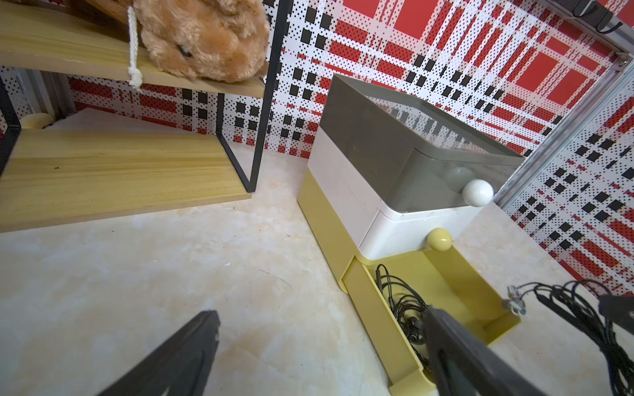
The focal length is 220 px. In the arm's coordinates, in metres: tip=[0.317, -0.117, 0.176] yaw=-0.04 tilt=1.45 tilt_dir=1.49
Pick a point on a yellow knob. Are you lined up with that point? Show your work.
Yellow knob: pixel (439, 237)
Spot straight below the gripper: below the image
Offset right in the image ≈ 0.173 m
Offset up in the image ≈ 0.153 m
Image right, in the arm's axes = (cos(yaw), sin(yaw)) = (cos(-0.04), sin(-0.04)) = (0.999, -0.040)
Image up, in the arm's axes = (-sin(yaw), cos(yaw)) = (0.040, 0.999)
Move = offset right * image right + offset up * image up = 0.173 * (0.999, -0.040) + 0.153 * (0.040, 0.999) = (0.179, 0.146) m
Target = tip + move = (0.317, -0.117) + (0.179, 0.146) = (0.496, 0.029) m
Length of the move = sqrt(0.179^2 + 0.146^2) = 0.231 m
Lined up (within 0.02 m)? 0.231 >= 0.02, so no
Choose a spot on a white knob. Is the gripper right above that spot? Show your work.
White knob: pixel (478, 190)
Spot straight below the gripper: below the image
Offset right in the image ≈ 0.172 m
Offset up in the image ≈ 0.149 m
Image right, in the arm's axes = (cos(yaw), sin(yaw)) = (cos(-0.04), sin(-0.04)) = (0.999, -0.040)
Image up, in the arm's axes = (-sin(yaw), cos(yaw)) = (0.040, 0.999)
Move = offset right * image right + offset up * image up = 0.172 * (0.999, -0.040) + 0.149 * (0.040, 0.999) = (0.178, 0.142) m
Target = tip + move = (0.317, -0.117) + (0.178, 0.142) = (0.495, 0.025) m
Length of the move = sqrt(0.178^2 + 0.142^2) = 0.228 m
Lined up (within 0.02 m)? 0.228 >= 0.02, so no
